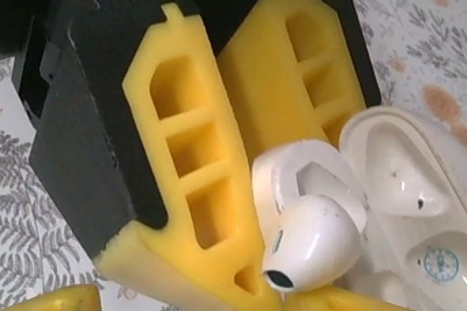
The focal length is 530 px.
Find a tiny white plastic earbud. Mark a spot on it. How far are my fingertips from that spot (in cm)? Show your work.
Where the fingertips would meet: at (194, 308), depth ≈ 9.3 cm
Tiny white plastic earbud: at (315, 246), depth ≈ 8.6 cm
Ahead = object depth - fingertip depth = 8.6 - 9.3 = -0.7 cm
Right of the fingertips ≈ 1.9 cm
Down from the fingertips ≈ -1.3 cm
Total distance = √(ahead² + right² + down²) = √((-0.7)² + 1.9² + (-1.3)²) = 2.4 cm
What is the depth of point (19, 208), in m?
0.328
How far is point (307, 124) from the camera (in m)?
0.109
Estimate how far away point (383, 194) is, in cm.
10.2
